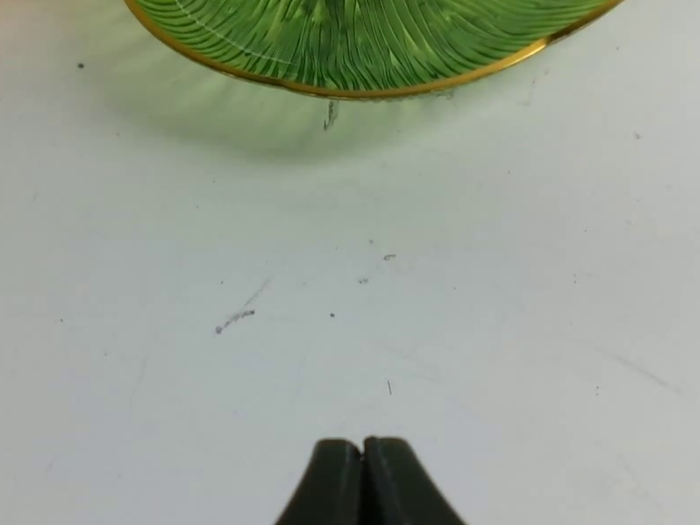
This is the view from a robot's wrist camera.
camera to the spot at <20, 517> distance pls
I need it in inches. Answer in a sentence.
Answer:
That's 11.2 inches.
Need the farther of the spot at <536, 513> and the spot at <431, 217> from the camera. Answer in a sentence.
Answer:
The spot at <431, 217> is the farther one.
distance from camera to the spot at <96, 304>? I need it in inches. Tell me briefly.
Answer:
Approximately 12.2 inches.
Checking: how far is the spot at <554, 80> from my camera right now? I need it in inches. Tell me briefly.
Answer:
Around 12.3 inches.
What's the range from the camera to the spot at <284, 441>? I need it in inches. Tell me briefly.
Answer:
Somewhere near 11.0 inches.
How far is the spot at <284, 441> away from the spot at <20, 517>? I need it in inches. Tell me briefly.
Answer:
Looks like 3.9 inches.
distance camera the spot at <681, 283>
I need it in inches. Tell me briefly.
Answer:
Approximately 11.0 inches.
